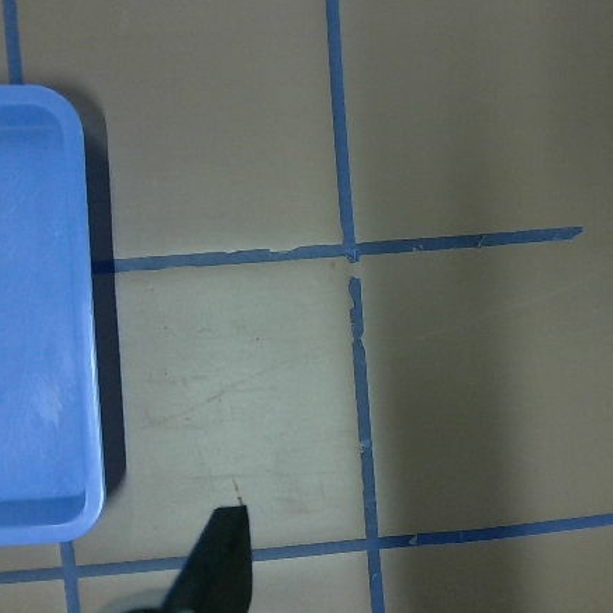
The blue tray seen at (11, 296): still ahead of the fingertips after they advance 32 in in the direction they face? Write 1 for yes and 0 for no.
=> 0
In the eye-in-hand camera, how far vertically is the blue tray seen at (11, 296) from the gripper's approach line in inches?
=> 0.5 in up
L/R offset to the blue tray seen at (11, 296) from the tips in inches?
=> 11.9 in to the left
